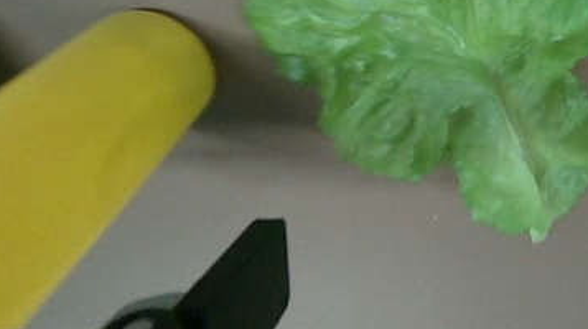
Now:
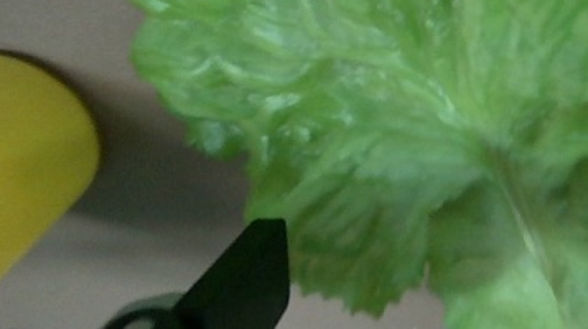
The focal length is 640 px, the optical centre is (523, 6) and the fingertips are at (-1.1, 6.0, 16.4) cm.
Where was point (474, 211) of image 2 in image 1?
[479, 116]
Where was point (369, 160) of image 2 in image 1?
[408, 79]
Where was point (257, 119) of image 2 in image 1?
[328, 55]
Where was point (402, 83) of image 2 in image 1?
[429, 28]
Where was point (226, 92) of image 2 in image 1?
[308, 35]
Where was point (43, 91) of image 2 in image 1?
[182, 35]
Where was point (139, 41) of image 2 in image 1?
[249, 0]
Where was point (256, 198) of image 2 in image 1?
[326, 111]
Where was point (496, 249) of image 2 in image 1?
[494, 143]
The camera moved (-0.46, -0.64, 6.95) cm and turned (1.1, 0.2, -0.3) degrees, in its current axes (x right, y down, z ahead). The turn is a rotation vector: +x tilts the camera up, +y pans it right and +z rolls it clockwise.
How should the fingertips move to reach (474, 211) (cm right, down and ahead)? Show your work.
In image 1: (479, 116)
Lens distortion: small
Corrected for the turn = (479, 116) rotated by (-1.1, -0.2, 0.3) degrees = (476, 128)
Disparity in y = 128 − 211 = -83 px
Pixels from centre = 128 − 6 = 122 px
Depth = (focal length × move down − pixels from centre × move ahead) ÷ disparity = (640 × (-0.64) − 122 × 6.95) ÷ (-83) = (-409.6 − 847.9) ÷ (-83) = -1257.5 ÷ (-83) = 15.2 cm
Right of the camera = (x − centre x) × depth ÷ focal length = (474 − 523) × 15.2 ÷ 640 = -1.2 cm
Down from the camera = (y − centre y) × depth ÷ focal length = (211 − 6) × 15.2 ÷ 640 = 4.9 cm
Offset = (right, down, depth) − fingertips = (-1.2, 4.9, 15.2) − (-1.1, 6.0, 16.4) = (-0.1, -1.1, -1.2) cm
If I closed now, would that point be between the fingertips? maybe
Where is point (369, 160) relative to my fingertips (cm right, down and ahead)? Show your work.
In image 1: (408, 79)
Lens distortion: small
Corrected for the turn = (408, 79) rotated by (-1.1, -0.2, 0.3) degrees = (405, 91)
Disparity in y = 91 − 160 = -69 px
Pixels from centre = 91 − 6 = 85 px
Depth = (focal length × move down − pixels from centre × move ahead) ÷ disparity = (640 × (-0.64) − 85 × 6.95) ÷ (-69) = (-409.6 − 590.75) ÷ (-69) = -1000.35 ÷ (-69) = 14.5 cm
Right of the camera = (x − centre x) × depth ÷ focal length = (369 − 523) × 14.5 ÷ 640 = -3.5 cm
Down from the camera = (y − centre y) × depth ÷ focal length = (160 − 6) × 14.5 ÷ 640 = 3.5 cm
Offset = (right, down, depth) − fingertips = (-3.5, 3.5, 14.5) − (-1.1, 6.0, 16.4) = (-2.4, -2.5, -1.9) cm
If I closed now, would that point be between the fingertips? no
